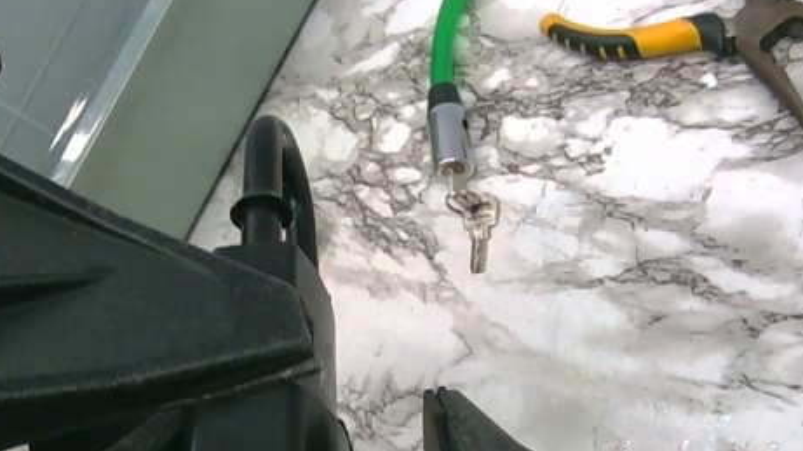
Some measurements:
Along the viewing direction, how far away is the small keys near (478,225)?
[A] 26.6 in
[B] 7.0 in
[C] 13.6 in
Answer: C
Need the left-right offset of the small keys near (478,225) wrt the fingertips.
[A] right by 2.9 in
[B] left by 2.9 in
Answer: A
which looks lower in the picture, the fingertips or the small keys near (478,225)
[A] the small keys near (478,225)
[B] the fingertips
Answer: B
